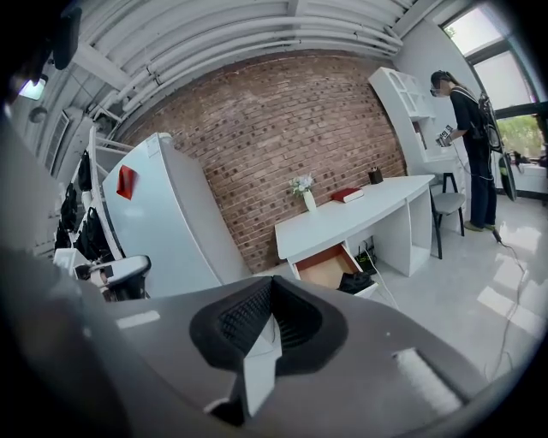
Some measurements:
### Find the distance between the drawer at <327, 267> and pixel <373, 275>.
Just about 728 mm.

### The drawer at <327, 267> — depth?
Around 694 mm.

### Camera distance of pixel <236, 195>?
Around 1114 mm.

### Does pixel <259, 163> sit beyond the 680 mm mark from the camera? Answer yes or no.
Yes.

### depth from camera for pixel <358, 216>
Approximately 619 mm.

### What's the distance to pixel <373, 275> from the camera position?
Roughly 971 mm from the viewpoint.

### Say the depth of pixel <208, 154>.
It's about 1041 mm away.

